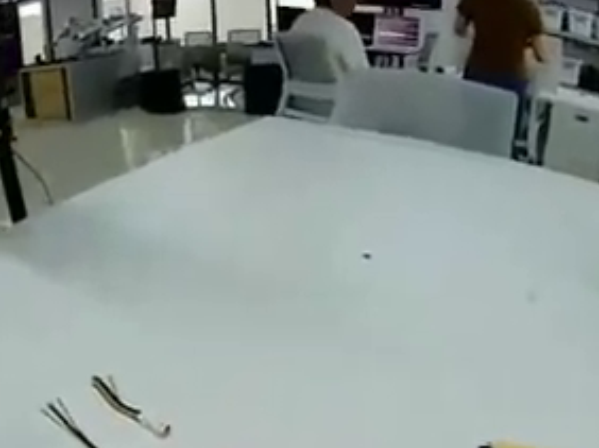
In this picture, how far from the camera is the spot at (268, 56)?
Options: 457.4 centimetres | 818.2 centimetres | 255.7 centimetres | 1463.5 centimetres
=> 457.4 centimetres
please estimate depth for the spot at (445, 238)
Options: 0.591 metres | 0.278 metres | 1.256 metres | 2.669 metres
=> 0.591 metres
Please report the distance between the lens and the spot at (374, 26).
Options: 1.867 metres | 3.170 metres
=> 3.170 metres
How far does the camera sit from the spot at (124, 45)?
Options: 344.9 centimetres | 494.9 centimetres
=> 494.9 centimetres
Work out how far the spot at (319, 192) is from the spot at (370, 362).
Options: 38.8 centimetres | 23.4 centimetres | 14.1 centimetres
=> 38.8 centimetres
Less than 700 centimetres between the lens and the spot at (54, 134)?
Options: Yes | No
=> Yes
